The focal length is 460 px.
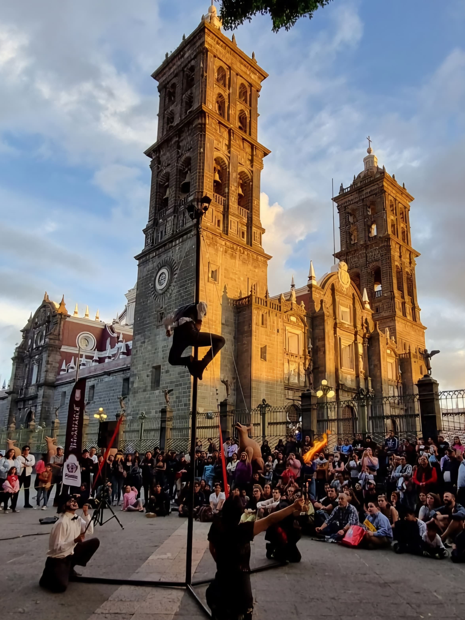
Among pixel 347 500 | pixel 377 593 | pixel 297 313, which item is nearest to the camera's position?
pixel 377 593

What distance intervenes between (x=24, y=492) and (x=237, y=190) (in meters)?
21.7

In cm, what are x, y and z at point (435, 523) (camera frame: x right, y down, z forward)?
(381, 402, 821)

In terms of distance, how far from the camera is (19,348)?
174 feet

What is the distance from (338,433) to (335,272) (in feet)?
67.8

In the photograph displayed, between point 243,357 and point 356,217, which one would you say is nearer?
point 243,357

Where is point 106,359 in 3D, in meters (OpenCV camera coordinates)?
(-12.16, 4.81, 44.24)

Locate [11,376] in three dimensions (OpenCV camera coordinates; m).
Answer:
(-24.87, 7.57, 52.06)

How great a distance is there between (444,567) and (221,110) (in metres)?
31.5

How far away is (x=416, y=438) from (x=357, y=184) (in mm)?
42199

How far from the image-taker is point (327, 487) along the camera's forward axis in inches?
411

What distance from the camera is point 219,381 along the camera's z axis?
25552 mm

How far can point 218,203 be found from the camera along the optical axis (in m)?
29.7

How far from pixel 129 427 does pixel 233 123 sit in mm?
21363

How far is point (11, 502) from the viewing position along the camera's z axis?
13388mm

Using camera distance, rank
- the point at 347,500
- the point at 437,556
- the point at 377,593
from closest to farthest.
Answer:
the point at 377,593
the point at 437,556
the point at 347,500

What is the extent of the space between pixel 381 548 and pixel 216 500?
4828 mm

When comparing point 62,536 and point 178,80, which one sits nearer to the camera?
point 62,536

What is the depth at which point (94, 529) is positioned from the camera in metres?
10.2

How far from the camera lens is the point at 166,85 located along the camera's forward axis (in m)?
35.1

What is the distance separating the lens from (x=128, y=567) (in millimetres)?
6779

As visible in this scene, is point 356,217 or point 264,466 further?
point 356,217

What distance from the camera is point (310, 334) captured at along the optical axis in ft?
110
